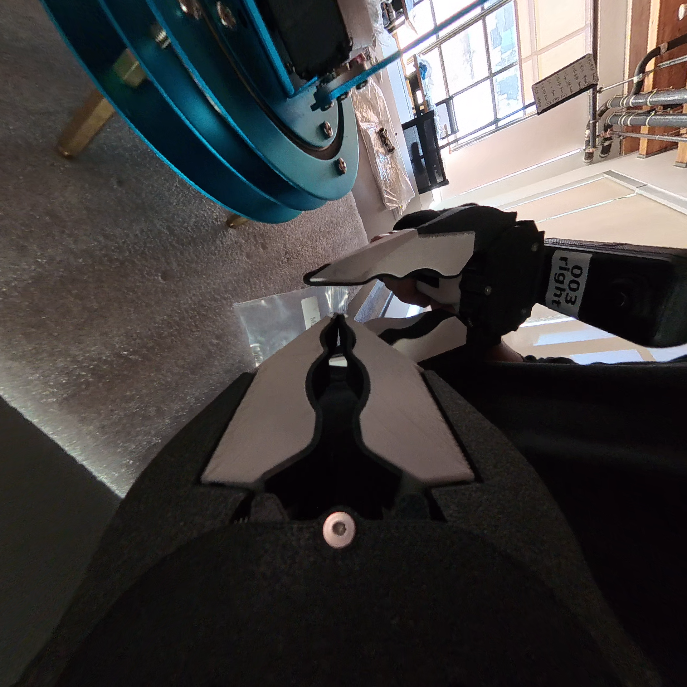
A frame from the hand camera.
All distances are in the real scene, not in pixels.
Q: So how far is the spot at pixel <0, 613> from the spot at pixel <379, 119>?
A: 58.2 centimetres.
Q: How much deeper does the spot at pixel <379, 119> sit in the image than the spot at pixel <202, 155>?
A: 35.5 centimetres.
Q: Camera distance of the spot at pixel <661, 216>?
A: 268.4 centimetres.
Q: What's the z-distance of the spot at pixel <393, 413> from the camera?
A: 8.0 centimetres.
Q: distance between the spot at pixel <14, 72> and the spot at pixel <661, 216>?
A: 416.1 centimetres.
Q: the depth at the spot at pixel <0, 613>?
A: 8.0 centimetres.
Q: Can you estimate how far the spot at pixel <202, 155> is from the spot at pixel <393, 413>?
A: 10.1 centimetres.
